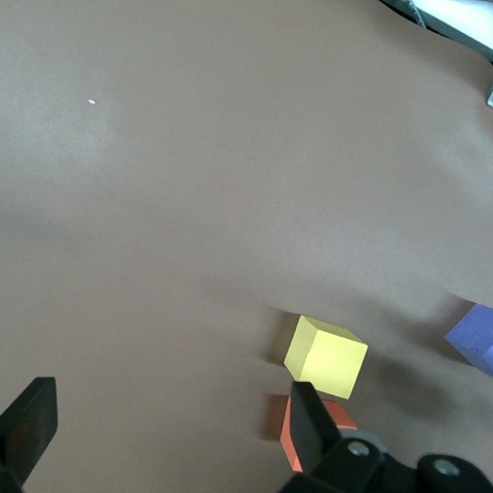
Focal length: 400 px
Comparing the yellow block at column 325, row 356 with the purple block at column 489, row 336, the fingertips are nearer to the yellow block.
